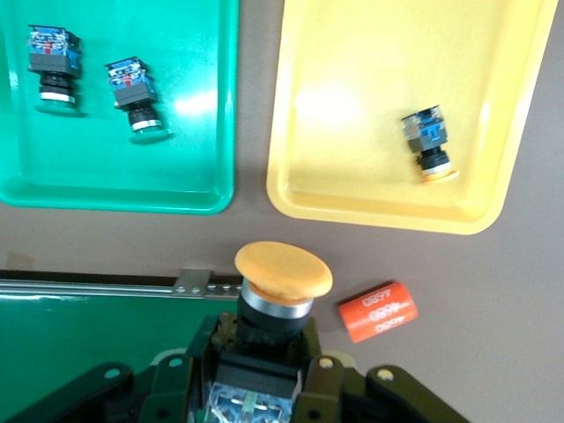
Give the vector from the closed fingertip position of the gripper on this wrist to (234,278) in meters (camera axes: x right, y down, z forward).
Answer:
(-0.049, 0.018, 0.247)

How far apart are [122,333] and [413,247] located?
33.9cm

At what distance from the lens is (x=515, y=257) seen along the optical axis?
16.63 inches

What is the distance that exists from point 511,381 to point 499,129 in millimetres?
343

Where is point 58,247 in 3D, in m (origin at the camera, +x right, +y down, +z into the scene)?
(-0.260, 0.039, 0.390)

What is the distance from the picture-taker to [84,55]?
350 millimetres

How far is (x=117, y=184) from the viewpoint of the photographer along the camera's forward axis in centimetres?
37.7

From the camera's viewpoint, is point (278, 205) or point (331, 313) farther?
point (331, 313)

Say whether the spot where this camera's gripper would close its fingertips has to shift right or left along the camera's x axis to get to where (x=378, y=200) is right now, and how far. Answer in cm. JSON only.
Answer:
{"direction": "right", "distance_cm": 12.0}

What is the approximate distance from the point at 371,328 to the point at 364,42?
31.5 centimetres

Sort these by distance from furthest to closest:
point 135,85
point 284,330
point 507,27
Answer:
point 507,27 > point 135,85 > point 284,330

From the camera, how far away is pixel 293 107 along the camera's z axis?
36.3 centimetres

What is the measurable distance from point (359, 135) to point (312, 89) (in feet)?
0.24

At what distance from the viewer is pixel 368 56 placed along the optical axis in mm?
360

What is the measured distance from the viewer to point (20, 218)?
381mm

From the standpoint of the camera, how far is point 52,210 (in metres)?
0.38

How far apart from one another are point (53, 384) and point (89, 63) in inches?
13.23

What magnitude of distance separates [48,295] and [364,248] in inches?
13.35

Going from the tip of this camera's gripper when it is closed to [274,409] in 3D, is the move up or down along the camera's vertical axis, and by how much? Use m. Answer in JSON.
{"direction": "down", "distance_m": 0.019}

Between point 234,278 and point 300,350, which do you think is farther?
point 234,278

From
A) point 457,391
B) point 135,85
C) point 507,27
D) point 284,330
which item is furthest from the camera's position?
point 457,391

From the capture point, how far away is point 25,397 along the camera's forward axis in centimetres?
35.1

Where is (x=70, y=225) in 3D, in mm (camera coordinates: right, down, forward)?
(-243, 14, 385)

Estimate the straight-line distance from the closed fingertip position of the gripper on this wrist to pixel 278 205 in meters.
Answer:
0.21

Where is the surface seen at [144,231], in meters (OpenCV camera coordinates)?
(-0.160, 0.021, 0.392)

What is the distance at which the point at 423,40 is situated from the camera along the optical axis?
359mm

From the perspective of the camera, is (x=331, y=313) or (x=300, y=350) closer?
(x=300, y=350)
